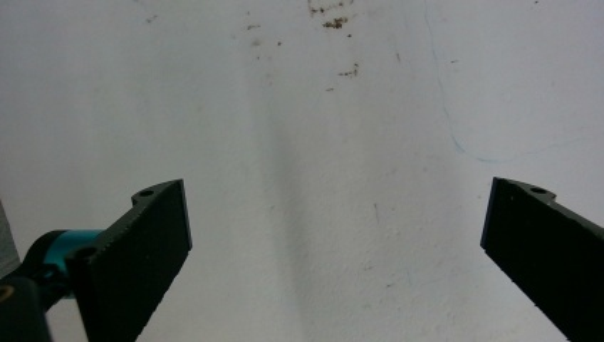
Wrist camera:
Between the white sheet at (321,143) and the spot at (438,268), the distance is 12.3 cm.
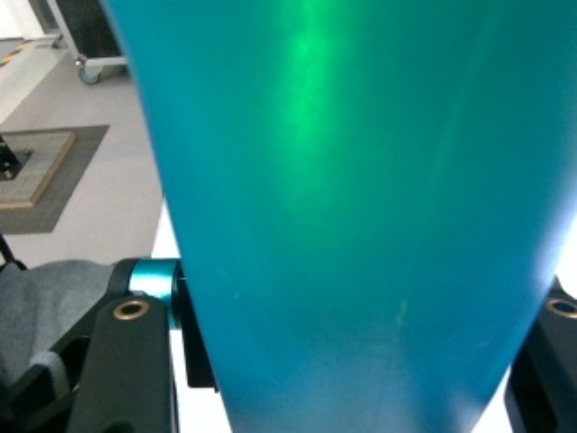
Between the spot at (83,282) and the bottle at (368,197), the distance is 33.9 cm.
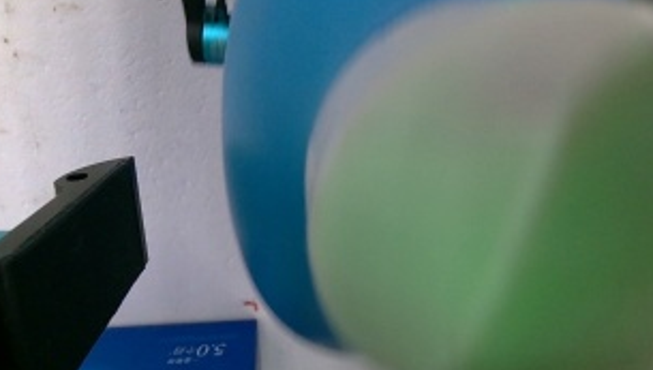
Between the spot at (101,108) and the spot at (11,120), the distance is 5.0 cm.
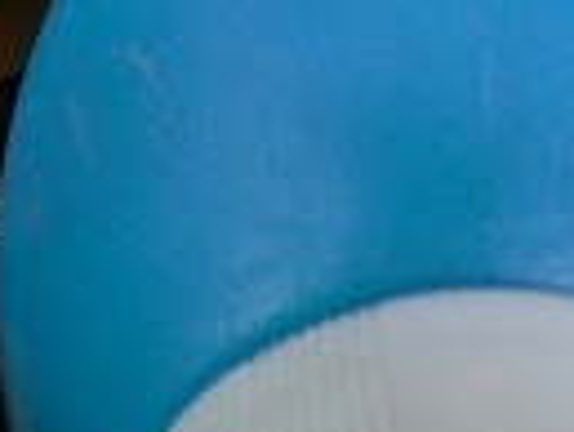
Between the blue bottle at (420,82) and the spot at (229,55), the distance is 1.3 cm.
